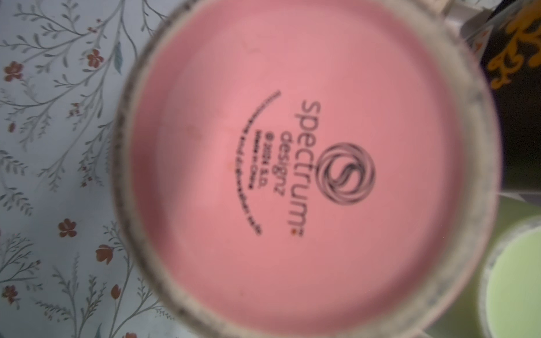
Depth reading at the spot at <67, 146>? The spot at <67, 146> sits about 175 mm away.
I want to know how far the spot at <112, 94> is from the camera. Depth: 178 mm.
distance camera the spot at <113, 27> About 181 mm.
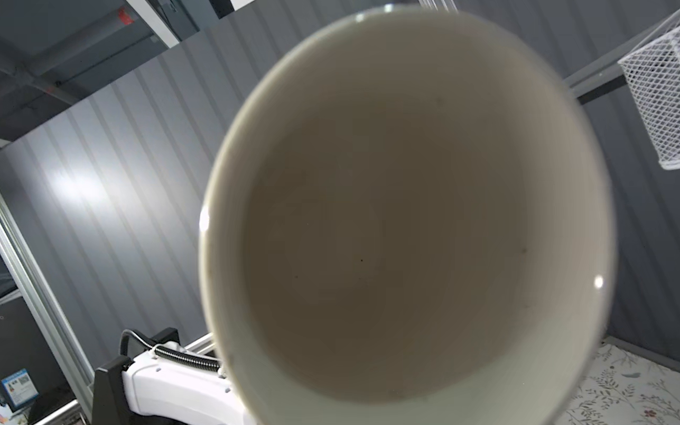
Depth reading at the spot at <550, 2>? The spot at <550, 2> sits about 543 mm away.
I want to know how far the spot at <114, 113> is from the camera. Depth: 729 mm.
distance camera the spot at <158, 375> About 343 mm.
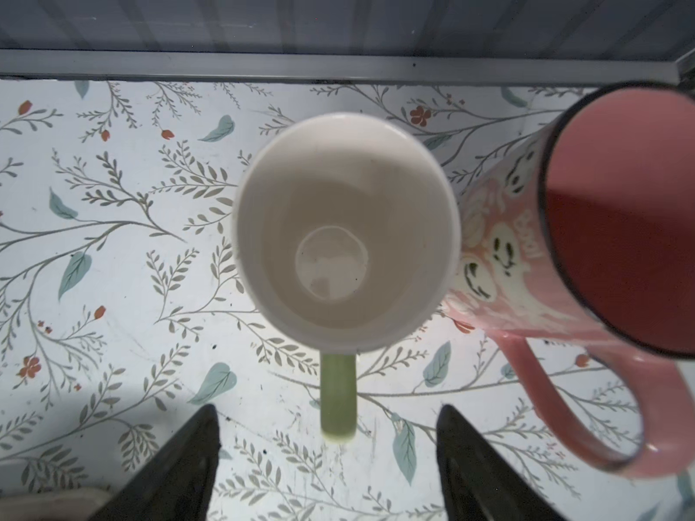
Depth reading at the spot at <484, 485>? The spot at <484, 485> sits about 71 mm away.
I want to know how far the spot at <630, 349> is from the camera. Depth: 97 mm.
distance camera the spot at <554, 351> About 212 mm.
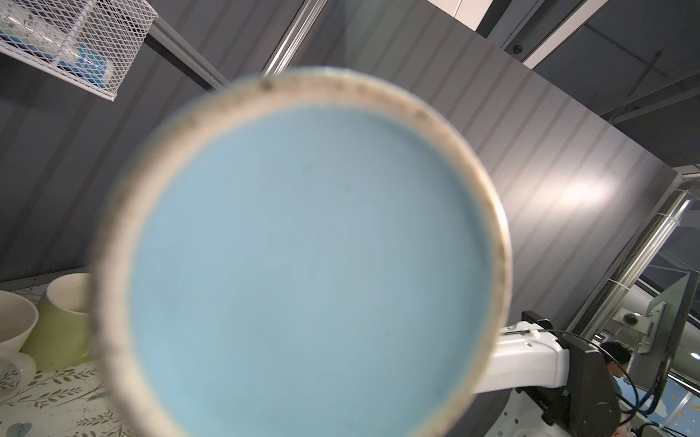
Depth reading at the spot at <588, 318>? The spot at <588, 318> sits about 611 mm away.
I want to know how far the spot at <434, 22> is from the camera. Depth: 638 mm.
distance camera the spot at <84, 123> About 379 mm.
